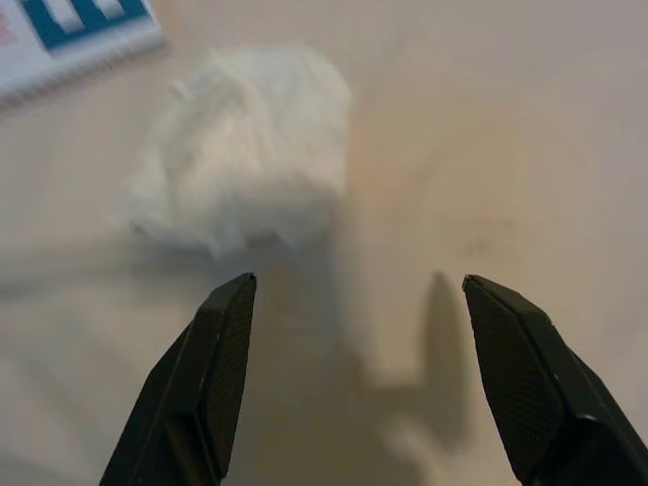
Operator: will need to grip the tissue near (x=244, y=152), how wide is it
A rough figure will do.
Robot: 6 centimeters
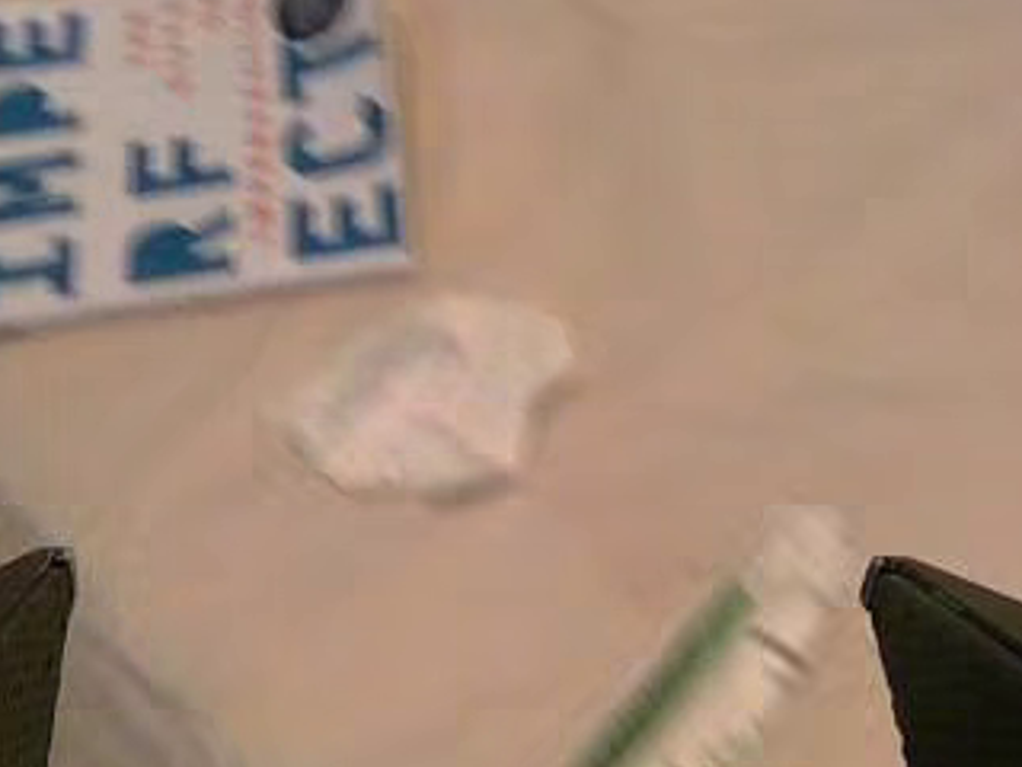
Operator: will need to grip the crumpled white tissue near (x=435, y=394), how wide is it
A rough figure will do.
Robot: 8 centimeters
